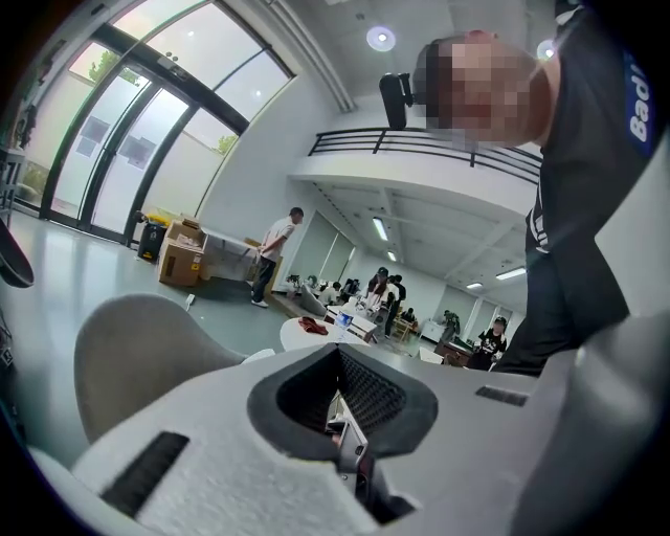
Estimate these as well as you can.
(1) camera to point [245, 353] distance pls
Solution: roughly 1.16 m
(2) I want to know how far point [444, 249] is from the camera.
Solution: roughly 3.54 m
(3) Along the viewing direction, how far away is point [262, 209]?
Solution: roughly 2.71 m
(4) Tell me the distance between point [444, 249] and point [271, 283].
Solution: roughly 4.29 m
